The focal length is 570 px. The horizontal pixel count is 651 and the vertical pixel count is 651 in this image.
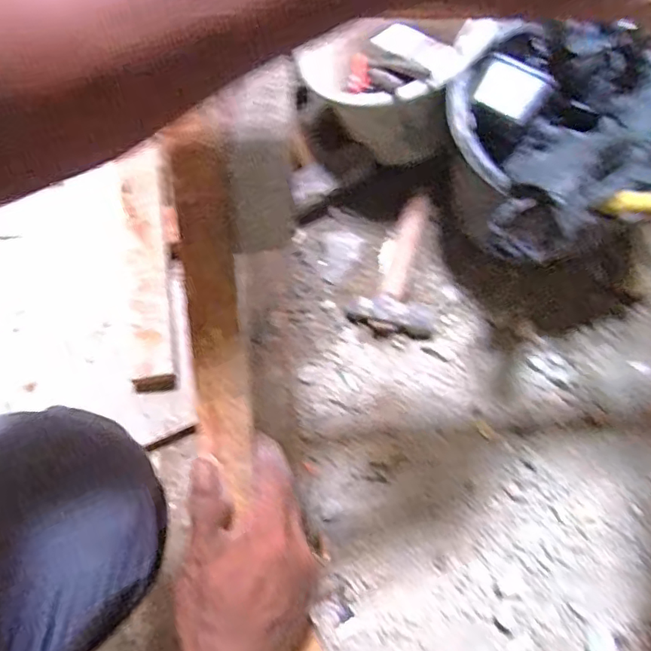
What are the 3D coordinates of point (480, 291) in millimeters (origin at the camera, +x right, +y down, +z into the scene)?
(207, -46, 765)

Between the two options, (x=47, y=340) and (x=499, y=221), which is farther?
(x=47, y=340)

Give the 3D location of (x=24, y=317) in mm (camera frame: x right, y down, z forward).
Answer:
(-386, -10, 733)

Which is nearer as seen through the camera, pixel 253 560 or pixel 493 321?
pixel 253 560

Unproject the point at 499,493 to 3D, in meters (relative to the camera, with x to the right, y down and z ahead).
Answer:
(0.205, 0.198, 0.675)

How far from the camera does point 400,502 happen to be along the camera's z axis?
2.176ft

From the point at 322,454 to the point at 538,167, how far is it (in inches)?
15.60

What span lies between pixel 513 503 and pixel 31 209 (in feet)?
2.366

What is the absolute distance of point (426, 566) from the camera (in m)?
0.644

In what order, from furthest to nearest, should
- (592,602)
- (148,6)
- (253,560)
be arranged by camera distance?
(592,602) > (253,560) > (148,6)

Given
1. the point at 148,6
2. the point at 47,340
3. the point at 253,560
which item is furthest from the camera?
the point at 47,340

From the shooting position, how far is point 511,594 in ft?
2.079

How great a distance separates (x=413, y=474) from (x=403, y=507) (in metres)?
0.040

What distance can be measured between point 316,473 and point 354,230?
0.327m

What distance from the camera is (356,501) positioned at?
2.171 ft

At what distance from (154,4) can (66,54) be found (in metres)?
0.036

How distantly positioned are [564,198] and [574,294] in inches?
10.02

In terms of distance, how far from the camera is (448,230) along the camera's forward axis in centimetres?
77.5

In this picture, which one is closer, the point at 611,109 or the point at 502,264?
the point at 611,109

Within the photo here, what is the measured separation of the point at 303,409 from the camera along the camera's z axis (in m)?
0.704

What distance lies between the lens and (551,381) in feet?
2.372

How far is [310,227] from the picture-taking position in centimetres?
78.9

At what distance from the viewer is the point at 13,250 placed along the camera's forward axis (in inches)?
30.13
